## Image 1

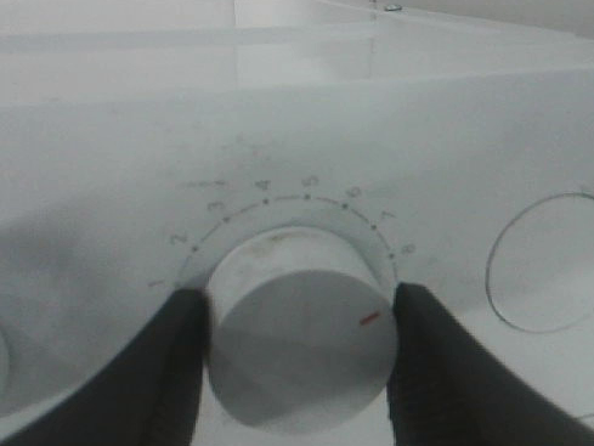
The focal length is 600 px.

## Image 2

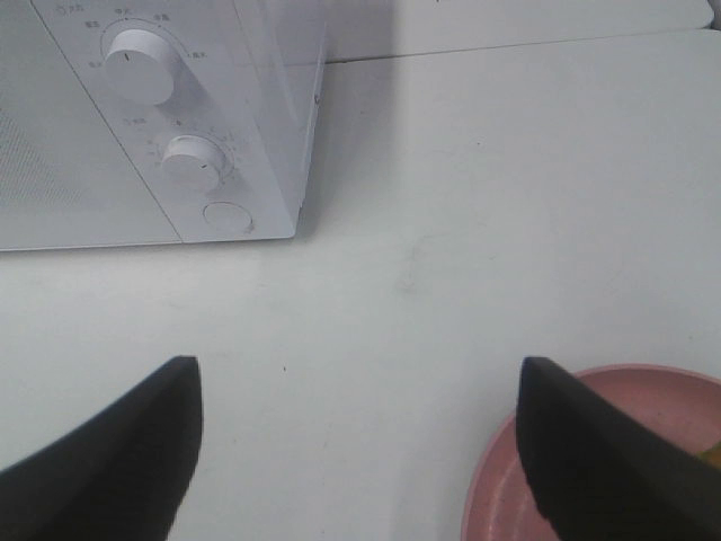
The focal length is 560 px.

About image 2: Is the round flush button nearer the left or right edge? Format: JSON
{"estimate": "left"}
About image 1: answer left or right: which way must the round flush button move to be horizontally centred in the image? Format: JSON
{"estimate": "left"}
